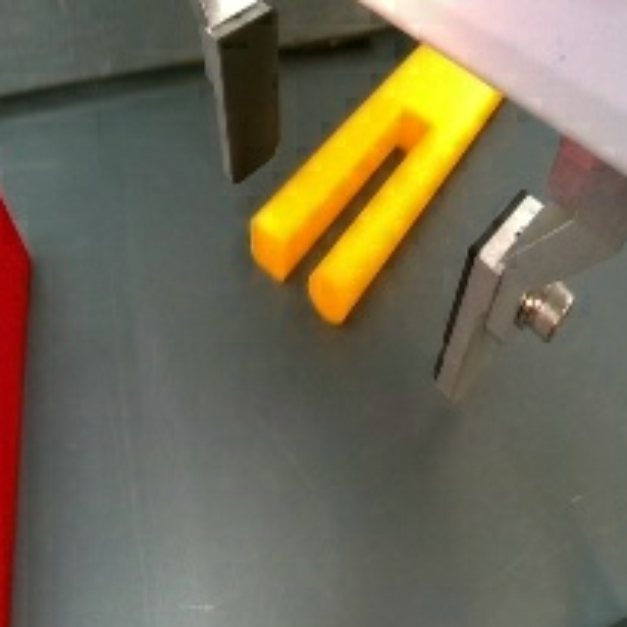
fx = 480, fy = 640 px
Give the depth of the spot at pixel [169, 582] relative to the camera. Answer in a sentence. Along the camera's viewing axis, the spot at pixel [169, 582] is 11.7 cm out.
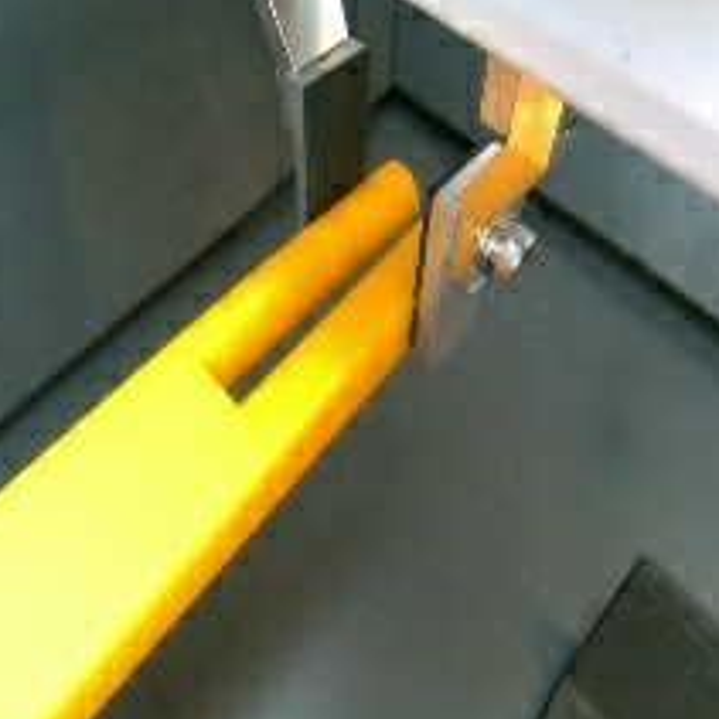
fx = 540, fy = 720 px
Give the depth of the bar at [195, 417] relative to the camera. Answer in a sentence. Along the camera's viewing axis, the bar at [195, 417] is 11.4 cm out.
